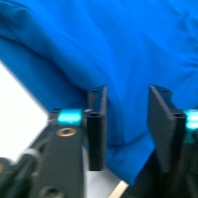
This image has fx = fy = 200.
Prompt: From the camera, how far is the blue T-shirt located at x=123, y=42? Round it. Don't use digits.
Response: Seven inches

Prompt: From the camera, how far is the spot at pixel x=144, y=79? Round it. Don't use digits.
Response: Seven inches

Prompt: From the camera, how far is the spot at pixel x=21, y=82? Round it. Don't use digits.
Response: Five inches

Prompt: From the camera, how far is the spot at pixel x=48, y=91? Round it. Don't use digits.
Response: Six inches

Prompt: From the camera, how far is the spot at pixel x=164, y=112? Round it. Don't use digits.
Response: Three inches

